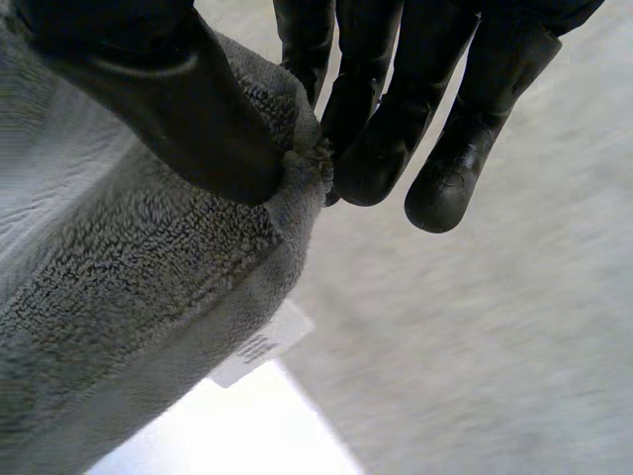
(1) i need the depth for the spot at pixel (373, 229)
Solution: Somewhere near 25.7 inches.
(2) What's the camera's distance to the spot at pixel (330, 352)?
Solution: About 27.1 inches.
(3) depth from camera for the spot at pixel (502, 157)
Solution: Roughly 23.1 inches.
